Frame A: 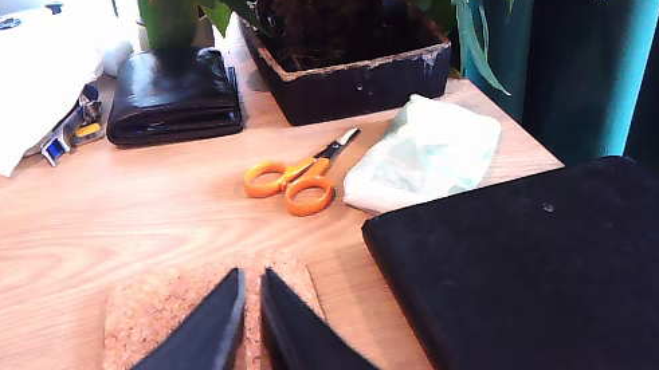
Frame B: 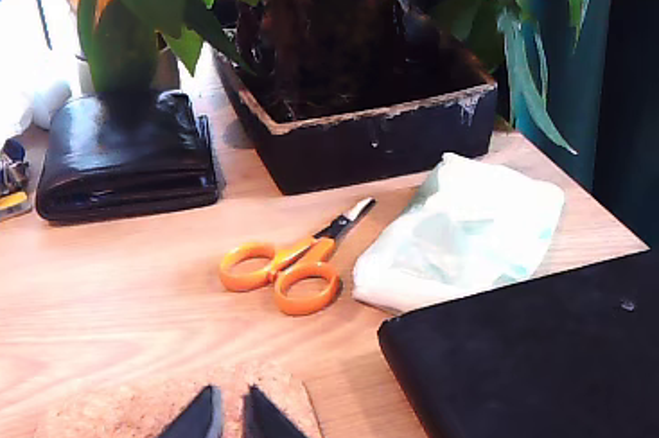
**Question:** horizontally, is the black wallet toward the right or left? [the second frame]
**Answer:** Left.

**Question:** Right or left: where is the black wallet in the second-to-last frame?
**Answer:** Left.

